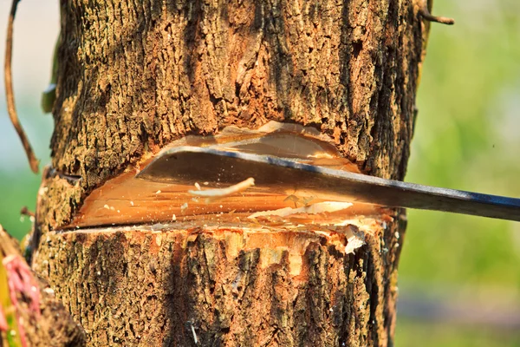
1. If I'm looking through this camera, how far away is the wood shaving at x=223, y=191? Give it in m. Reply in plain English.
The camera is 0.522 m from the wood shaving at x=223, y=191.
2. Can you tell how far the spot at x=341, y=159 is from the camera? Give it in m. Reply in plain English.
Looks like 0.582 m.
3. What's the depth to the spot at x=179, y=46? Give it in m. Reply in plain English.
Around 0.565 m.
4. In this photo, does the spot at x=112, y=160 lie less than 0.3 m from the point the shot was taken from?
No
